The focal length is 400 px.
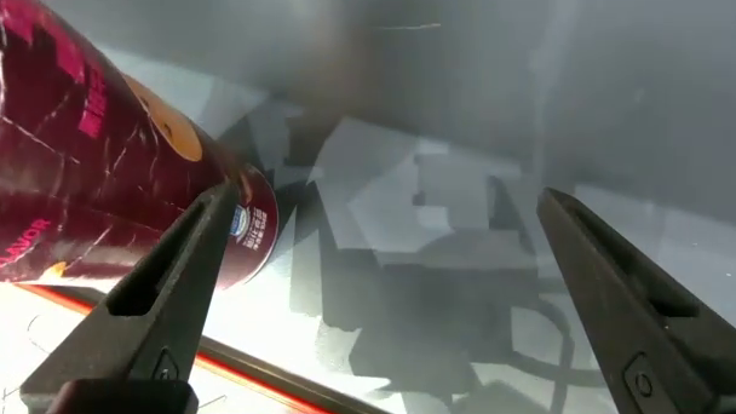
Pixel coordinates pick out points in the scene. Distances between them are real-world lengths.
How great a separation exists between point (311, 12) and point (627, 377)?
0.21 meters

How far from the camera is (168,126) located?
11.2cm

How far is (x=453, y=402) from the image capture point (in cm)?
15.9

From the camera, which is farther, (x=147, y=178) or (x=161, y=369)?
(x=147, y=178)

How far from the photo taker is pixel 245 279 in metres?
0.17

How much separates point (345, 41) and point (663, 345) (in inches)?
7.54

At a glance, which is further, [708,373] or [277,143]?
[277,143]

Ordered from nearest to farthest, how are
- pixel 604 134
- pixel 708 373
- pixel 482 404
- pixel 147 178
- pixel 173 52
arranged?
pixel 708 373 → pixel 147 178 → pixel 482 404 → pixel 604 134 → pixel 173 52

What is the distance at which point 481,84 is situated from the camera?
196 millimetres

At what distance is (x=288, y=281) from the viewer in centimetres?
18.1

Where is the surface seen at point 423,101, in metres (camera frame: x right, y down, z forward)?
(0.027, -0.053, 0.197)

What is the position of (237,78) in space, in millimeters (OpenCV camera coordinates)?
(-71, -70, 212)

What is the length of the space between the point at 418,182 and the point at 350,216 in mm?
36

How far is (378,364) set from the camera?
166 millimetres

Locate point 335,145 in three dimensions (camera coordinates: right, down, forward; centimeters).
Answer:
(-1.6, -3.0, 19.6)

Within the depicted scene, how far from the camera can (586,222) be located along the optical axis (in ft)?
0.34

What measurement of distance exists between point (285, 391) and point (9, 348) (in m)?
0.14

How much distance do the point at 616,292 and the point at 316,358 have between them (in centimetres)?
12.3

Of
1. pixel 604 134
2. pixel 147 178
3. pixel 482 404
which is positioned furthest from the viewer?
pixel 604 134

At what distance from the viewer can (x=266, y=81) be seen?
0.688ft

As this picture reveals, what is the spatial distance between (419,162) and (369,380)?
10.0cm

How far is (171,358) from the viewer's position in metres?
0.08

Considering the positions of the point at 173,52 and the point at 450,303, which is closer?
the point at 450,303
